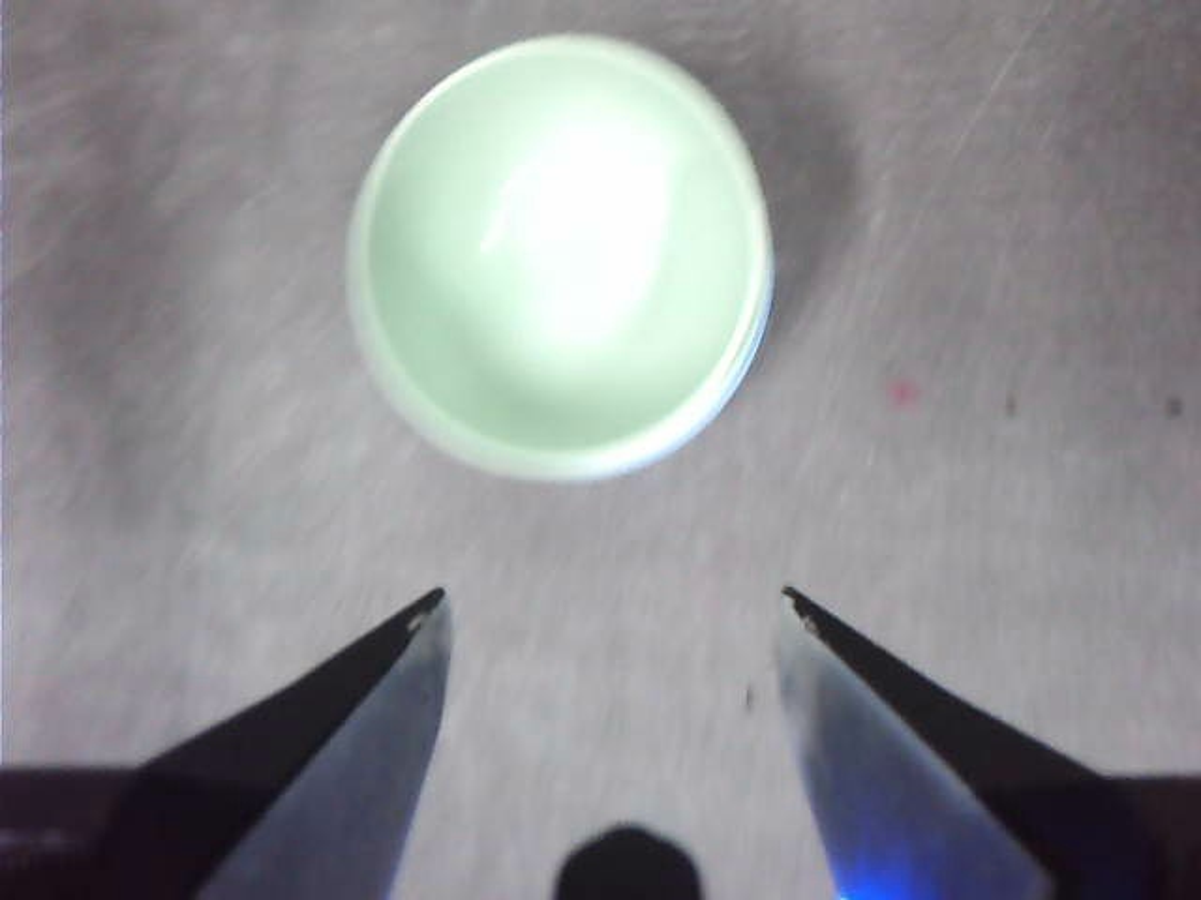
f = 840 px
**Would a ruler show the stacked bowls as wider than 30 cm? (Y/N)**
N

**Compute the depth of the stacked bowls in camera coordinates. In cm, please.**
33.3 cm

